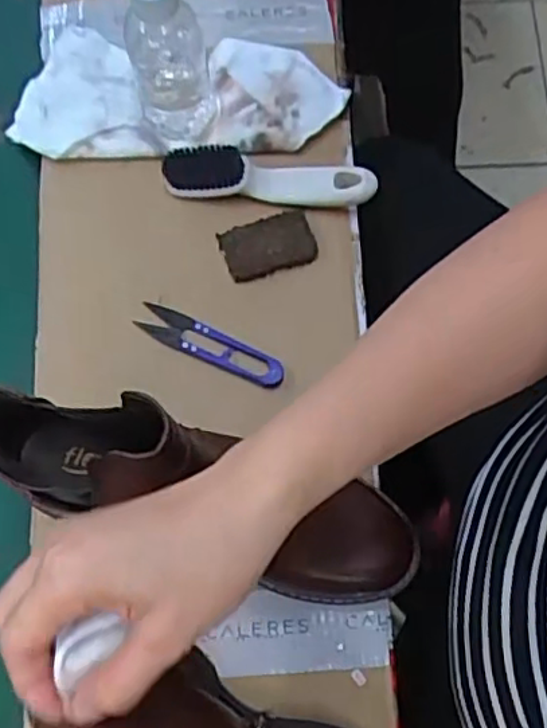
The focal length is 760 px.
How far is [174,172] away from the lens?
23.81 inches

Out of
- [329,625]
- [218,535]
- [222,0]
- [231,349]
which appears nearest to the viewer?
[218,535]

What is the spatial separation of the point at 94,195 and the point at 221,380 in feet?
0.602

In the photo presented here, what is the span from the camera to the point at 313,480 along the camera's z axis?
11.72 inches

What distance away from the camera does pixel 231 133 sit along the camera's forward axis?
62.8 cm

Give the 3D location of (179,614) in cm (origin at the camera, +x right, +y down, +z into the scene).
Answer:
(-3.5, 9.4, 27.9)

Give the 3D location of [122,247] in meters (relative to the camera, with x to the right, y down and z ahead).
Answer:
(-0.115, -0.087, 0.605)

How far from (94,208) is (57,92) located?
10.7cm

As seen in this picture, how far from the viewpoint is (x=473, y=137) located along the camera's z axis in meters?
1.460

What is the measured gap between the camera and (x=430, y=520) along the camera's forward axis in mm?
583

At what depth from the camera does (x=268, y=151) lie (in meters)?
0.626

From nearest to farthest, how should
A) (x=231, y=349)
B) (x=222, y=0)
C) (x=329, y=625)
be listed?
1. (x=329, y=625)
2. (x=231, y=349)
3. (x=222, y=0)

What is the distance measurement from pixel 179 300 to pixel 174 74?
165mm

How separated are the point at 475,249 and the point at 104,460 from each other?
0.700ft

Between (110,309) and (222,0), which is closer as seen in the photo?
(110,309)

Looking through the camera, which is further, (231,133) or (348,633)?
(231,133)

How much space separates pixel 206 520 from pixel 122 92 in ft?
1.556

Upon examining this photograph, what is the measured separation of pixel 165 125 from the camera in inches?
24.67

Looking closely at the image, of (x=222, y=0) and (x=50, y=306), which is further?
(x=222, y=0)

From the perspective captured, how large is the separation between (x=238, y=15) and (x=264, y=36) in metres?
0.032

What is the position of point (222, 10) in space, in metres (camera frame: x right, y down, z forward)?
(-0.041, -0.294, 0.674)

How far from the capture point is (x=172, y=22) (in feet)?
1.839

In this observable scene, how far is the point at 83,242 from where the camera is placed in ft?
1.985
